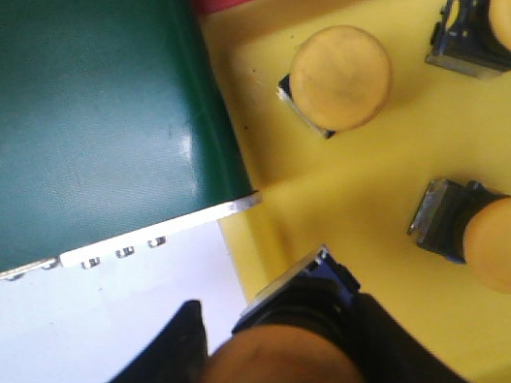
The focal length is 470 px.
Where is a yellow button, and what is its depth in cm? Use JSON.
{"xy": [339, 75], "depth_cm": 17.9}
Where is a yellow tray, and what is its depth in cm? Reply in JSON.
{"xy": [510, 131], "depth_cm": 26.2}
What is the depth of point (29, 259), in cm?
18.9
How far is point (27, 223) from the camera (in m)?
0.19
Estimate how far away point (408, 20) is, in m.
0.25
